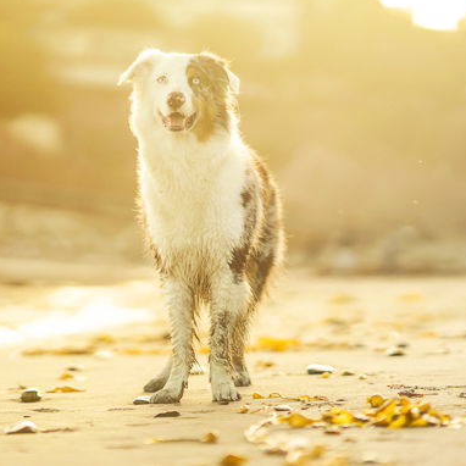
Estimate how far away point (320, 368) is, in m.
7.770
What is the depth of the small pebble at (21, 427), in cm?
543.0
